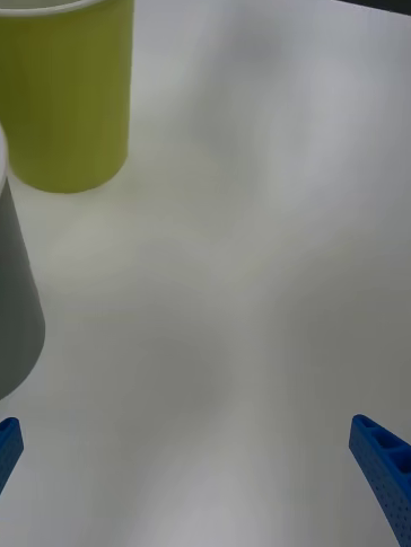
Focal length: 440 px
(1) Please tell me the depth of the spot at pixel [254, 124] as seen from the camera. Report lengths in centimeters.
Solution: The depth of the spot at pixel [254, 124] is 67.5 cm.
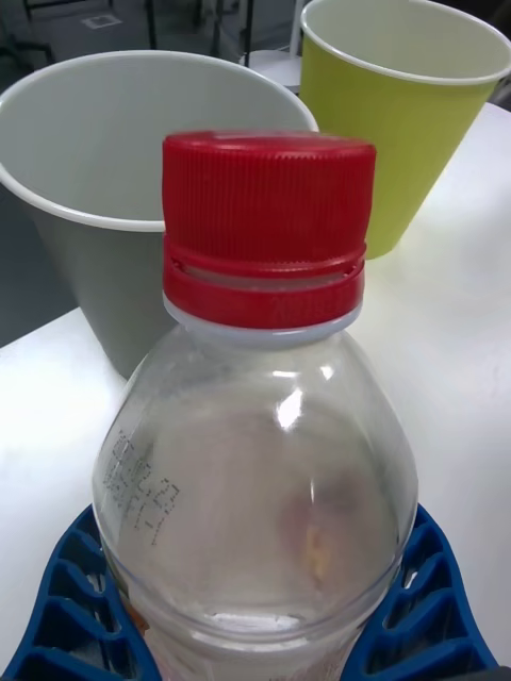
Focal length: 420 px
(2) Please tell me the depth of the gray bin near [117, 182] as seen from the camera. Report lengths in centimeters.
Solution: The depth of the gray bin near [117, 182] is 37.8 cm.
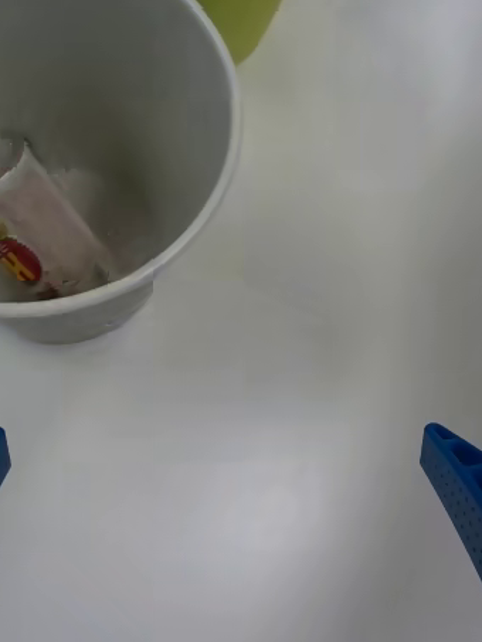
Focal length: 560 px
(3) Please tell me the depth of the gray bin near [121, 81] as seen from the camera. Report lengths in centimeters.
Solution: The depth of the gray bin near [121, 81] is 35.5 cm.
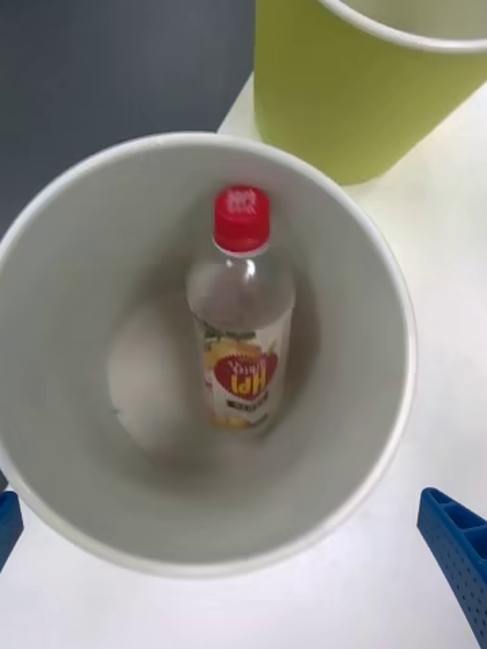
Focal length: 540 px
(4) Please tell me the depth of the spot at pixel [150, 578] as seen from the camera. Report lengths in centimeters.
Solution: The depth of the spot at pixel [150, 578] is 43.9 cm.
